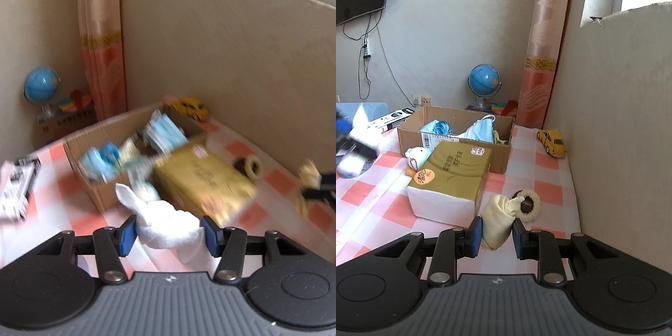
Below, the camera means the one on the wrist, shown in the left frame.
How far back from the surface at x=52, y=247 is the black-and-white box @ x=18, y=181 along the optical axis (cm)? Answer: 22.7
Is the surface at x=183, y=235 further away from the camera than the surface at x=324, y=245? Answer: No.
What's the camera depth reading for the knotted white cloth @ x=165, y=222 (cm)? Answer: 13.1
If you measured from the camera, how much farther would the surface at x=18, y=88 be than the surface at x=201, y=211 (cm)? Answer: 56.9
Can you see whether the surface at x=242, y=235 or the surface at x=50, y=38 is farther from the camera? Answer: surface at x=50, y=38
